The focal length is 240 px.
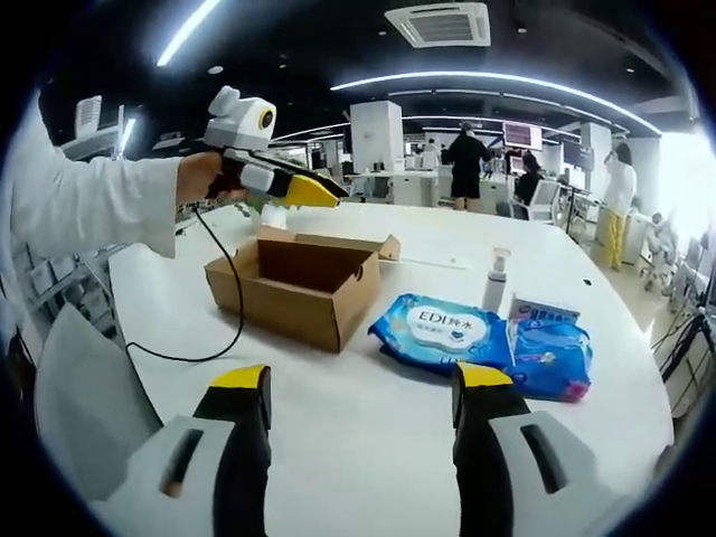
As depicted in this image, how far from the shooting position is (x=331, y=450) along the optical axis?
0.582 feet

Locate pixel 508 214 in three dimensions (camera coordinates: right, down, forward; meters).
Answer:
(1.756, -0.600, 2.346)

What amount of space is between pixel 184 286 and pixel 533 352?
729mm

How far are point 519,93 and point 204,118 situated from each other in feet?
22.491

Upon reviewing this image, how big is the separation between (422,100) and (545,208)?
4.355 m

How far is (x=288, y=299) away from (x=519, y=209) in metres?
2.758

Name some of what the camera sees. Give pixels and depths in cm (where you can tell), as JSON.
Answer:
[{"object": "pump bottle", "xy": [496, 280], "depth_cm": 29.5}, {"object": "white table", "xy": [358, 442], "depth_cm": 18.6}, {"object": "small white carton", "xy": [539, 307], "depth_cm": 26.0}, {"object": "blue-and-white soft wipes pack", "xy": [442, 329], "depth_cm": 28.2}, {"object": "open brown shoe box", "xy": [297, 285]}]

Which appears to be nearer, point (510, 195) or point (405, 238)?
point (405, 238)

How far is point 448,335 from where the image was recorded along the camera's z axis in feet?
0.889

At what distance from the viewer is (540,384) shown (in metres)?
0.185

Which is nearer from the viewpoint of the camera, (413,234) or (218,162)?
(218,162)

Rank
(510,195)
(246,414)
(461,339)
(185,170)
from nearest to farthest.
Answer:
(246,414) < (185,170) < (461,339) < (510,195)

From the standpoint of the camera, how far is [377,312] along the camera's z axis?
0.386 metres

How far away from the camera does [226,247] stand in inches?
29.52

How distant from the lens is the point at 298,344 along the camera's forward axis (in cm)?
32.6

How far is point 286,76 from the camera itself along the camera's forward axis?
9.918ft

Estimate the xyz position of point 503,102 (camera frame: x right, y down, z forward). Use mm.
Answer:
(3372, -3805, 3754)

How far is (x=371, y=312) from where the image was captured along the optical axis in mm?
387
